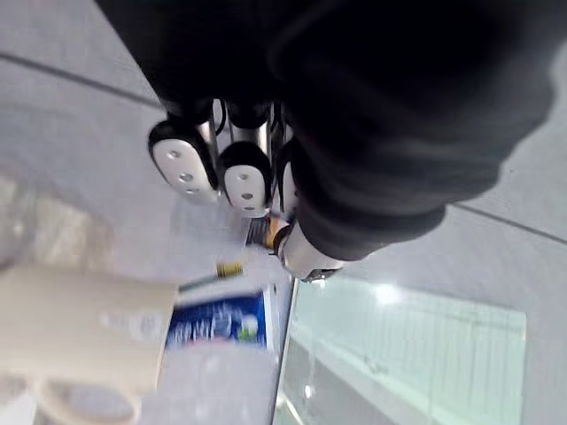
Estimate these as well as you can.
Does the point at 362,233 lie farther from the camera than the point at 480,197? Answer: No.
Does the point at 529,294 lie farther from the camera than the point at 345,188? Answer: Yes.
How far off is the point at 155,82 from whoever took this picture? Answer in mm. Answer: 75 millimeters.
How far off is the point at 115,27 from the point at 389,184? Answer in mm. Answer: 73 millimeters.
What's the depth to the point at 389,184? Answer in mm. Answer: 63 millimeters.
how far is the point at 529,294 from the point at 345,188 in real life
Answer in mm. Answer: 810 millimeters.
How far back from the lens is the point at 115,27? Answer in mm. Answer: 62 millimeters.
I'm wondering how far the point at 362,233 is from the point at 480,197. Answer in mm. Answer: 665 millimeters.
